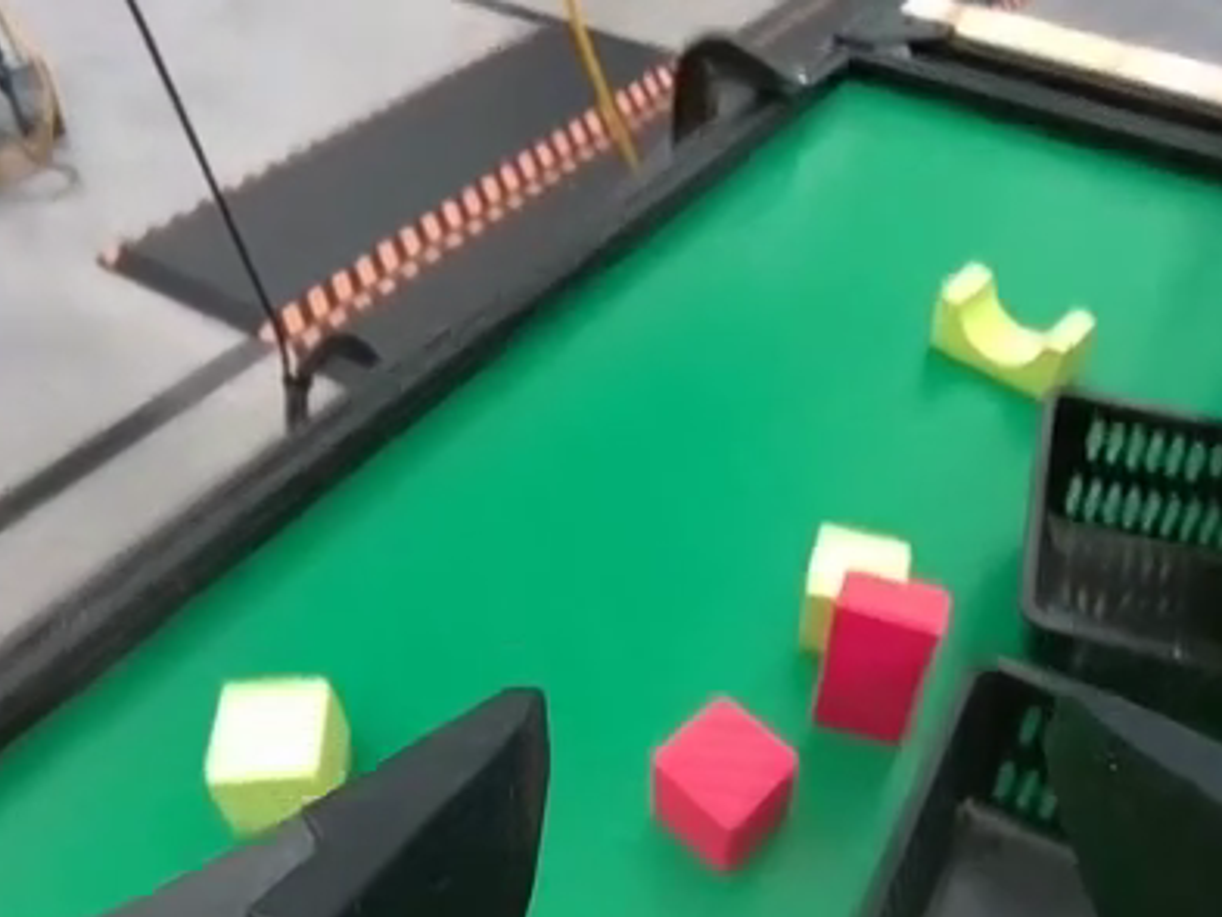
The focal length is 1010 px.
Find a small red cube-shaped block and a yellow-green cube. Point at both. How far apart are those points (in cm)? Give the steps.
Small red cube-shaped block: at (722, 763), depth ≈ 27.4 cm
Yellow-green cube: at (275, 766), depth ≈ 27.0 cm
Offset across the image ≈ 12.0 cm
Depth offset = 27.4 - 27.0 = 0.4 cm
Total distance = √(offset across the image² + depth offset²) = √(12.0² + 0.4²) = 12.0 cm
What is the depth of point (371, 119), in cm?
232.0
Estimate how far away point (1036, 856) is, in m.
0.288
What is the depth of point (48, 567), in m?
1.415
